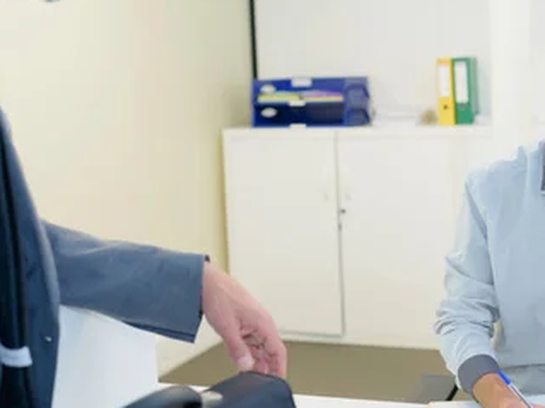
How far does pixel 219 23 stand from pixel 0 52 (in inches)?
64.5

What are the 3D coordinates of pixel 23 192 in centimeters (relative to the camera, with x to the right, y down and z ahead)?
(-27, -1, 109)

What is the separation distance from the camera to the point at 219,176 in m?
5.04

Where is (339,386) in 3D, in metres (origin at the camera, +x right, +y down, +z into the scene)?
(0.29, 0.79, 4.19)

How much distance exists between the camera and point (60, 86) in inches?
154

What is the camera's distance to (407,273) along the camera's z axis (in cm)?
466

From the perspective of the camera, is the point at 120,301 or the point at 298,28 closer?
the point at 120,301

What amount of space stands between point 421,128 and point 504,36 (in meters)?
0.87

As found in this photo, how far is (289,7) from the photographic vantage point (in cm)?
520

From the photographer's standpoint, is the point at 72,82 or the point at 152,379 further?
the point at 72,82

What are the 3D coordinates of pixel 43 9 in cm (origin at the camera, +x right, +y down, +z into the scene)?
(-88, -75, 380)

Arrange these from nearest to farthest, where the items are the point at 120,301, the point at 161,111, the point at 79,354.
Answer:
the point at 120,301, the point at 79,354, the point at 161,111

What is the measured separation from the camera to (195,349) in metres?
4.81

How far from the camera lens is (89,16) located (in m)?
4.07

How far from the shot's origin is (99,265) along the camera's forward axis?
4.42 feet

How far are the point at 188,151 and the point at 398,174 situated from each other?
103 centimetres

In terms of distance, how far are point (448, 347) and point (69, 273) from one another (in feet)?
2.91

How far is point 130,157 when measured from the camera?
4.36 meters

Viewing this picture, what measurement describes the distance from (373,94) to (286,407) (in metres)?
4.11

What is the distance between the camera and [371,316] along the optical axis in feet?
15.6

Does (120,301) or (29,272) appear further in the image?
(120,301)

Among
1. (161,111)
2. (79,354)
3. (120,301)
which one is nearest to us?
(120,301)

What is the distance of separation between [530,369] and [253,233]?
300cm
